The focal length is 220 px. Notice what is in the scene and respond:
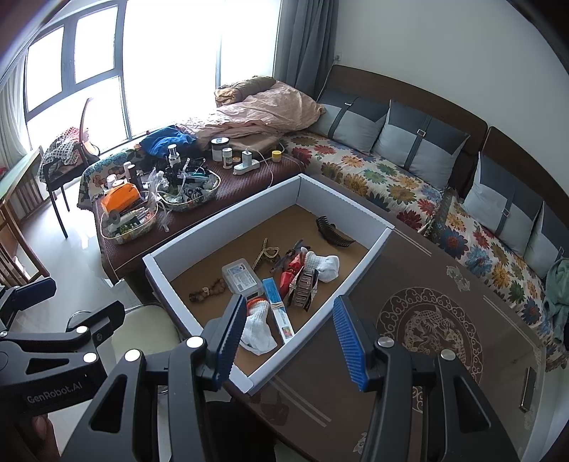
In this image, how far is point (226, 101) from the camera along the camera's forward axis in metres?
1.26

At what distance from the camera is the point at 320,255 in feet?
1.83

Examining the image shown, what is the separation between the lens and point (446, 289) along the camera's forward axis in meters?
0.52

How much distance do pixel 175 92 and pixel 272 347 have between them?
334.6 cm

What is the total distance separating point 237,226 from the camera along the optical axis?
0.55 m

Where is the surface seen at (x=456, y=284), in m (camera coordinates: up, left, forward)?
(-0.125, -0.526, 0.531)

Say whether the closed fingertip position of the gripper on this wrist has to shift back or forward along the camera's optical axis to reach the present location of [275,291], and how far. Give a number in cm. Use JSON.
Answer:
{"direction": "forward", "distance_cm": 29.4}

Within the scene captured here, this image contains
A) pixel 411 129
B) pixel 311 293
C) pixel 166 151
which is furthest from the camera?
pixel 411 129

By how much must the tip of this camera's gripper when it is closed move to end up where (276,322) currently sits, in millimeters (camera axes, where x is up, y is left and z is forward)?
(-104, 22, 250)

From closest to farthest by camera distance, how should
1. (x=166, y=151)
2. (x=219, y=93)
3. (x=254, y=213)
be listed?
(x=254, y=213)
(x=166, y=151)
(x=219, y=93)

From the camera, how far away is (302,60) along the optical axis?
130.4 cm

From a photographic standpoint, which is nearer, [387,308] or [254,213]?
[387,308]

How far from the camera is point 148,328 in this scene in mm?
613

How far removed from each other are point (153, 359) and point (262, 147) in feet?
3.64

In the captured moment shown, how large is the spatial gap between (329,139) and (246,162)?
2.489 feet

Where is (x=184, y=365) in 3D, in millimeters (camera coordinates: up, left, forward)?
(-44, 38, 65)

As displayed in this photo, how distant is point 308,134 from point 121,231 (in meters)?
1.32

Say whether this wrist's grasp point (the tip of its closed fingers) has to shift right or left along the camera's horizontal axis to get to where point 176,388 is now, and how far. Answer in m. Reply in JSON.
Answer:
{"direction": "left", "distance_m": 0.038}

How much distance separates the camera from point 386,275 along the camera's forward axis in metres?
0.54

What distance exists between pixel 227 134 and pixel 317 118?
2.284ft

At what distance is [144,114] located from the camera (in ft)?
6.85

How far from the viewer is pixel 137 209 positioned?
644 mm

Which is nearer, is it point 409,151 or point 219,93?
point 409,151

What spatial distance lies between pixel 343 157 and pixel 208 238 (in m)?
1.01

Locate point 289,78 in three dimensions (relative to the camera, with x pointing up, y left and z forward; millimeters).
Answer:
(1353, -7, 1405)

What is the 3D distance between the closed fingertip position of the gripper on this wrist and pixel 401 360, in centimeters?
7.5

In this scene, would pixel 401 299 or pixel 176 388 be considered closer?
pixel 176 388
